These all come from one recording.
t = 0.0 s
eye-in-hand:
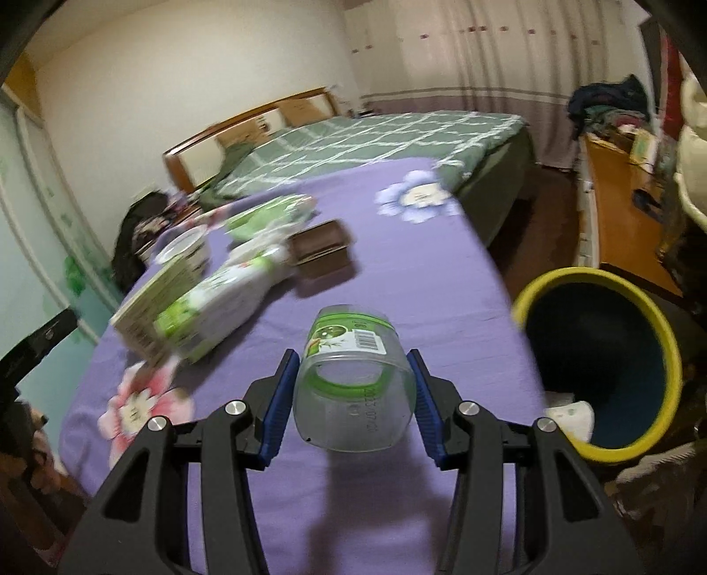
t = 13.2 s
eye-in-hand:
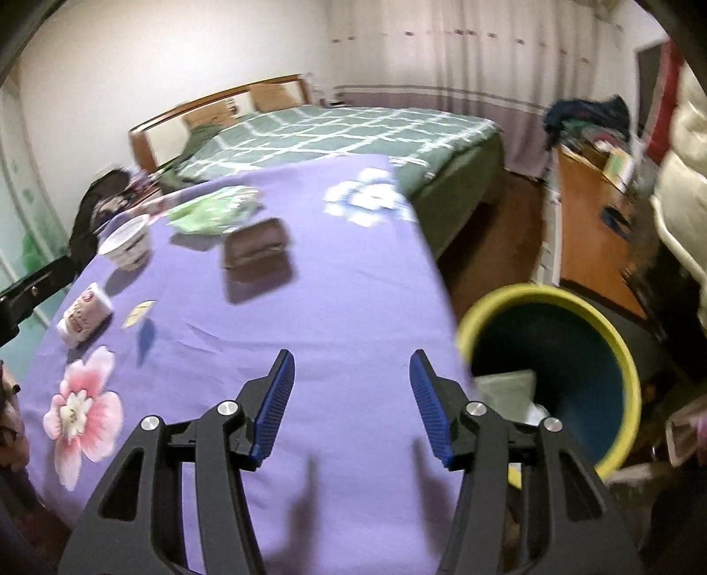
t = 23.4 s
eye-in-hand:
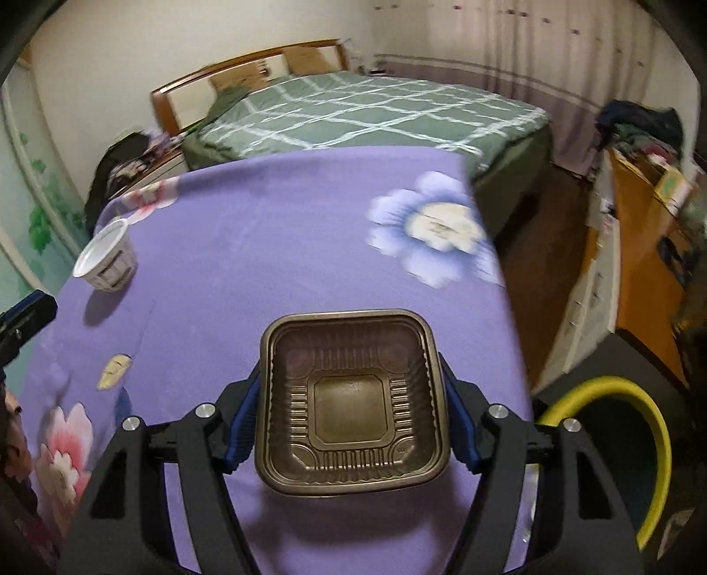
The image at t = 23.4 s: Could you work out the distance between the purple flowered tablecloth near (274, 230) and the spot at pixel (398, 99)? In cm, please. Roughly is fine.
That's roughly 145cm.

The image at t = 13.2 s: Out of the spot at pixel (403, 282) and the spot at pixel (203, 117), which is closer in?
The spot at pixel (403, 282) is closer.

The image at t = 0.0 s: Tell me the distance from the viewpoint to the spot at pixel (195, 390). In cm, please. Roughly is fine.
Looks like 21cm.

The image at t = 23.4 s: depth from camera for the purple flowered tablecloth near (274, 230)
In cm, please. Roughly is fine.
I'd estimate 25cm.

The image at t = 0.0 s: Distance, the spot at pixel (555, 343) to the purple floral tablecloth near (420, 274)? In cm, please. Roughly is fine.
Around 23cm, point to point.

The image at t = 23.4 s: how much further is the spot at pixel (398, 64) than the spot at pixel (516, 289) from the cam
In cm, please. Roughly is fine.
112cm farther.

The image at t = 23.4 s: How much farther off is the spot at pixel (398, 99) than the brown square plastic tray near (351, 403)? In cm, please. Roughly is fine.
It's 113cm farther away.

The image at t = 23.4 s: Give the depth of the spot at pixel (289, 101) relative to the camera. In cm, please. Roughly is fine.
The spot at pixel (289, 101) sits about 149cm away.

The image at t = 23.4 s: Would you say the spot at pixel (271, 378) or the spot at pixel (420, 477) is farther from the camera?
the spot at pixel (271, 378)

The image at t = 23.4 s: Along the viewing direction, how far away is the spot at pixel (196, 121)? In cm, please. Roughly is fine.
Roughly 157cm from the viewpoint.

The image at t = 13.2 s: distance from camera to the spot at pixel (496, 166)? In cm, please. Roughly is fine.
Close to 156cm.

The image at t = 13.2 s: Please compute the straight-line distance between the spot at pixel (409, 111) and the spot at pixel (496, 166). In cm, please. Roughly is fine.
81cm

